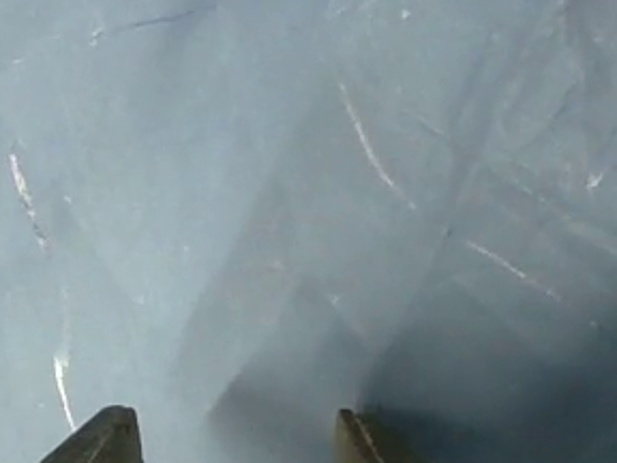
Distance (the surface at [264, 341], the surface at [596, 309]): 52 mm.
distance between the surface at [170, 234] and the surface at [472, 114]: 54 mm.
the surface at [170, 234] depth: 154 mm.
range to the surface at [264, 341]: 147 mm.
